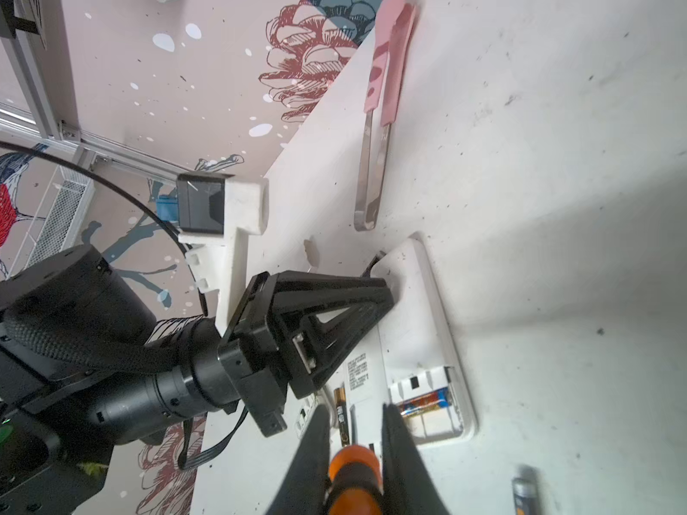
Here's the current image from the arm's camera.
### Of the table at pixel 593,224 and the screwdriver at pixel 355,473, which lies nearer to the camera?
the screwdriver

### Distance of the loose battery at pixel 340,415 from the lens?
about 25.0 centimetres

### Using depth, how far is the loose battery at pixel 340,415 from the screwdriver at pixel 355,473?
about 20.1 centimetres

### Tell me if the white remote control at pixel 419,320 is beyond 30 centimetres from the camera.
no

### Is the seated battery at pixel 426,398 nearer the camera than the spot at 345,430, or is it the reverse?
the seated battery at pixel 426,398

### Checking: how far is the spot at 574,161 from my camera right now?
about 14.5 centimetres

